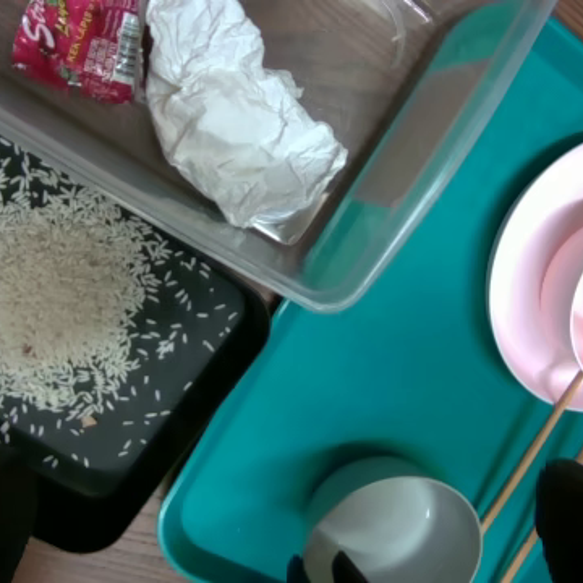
[request] Which is nearer the fingertip pads, the red snack wrapper or the white tissue?
[a] the white tissue
[b] the red snack wrapper
[reply] a
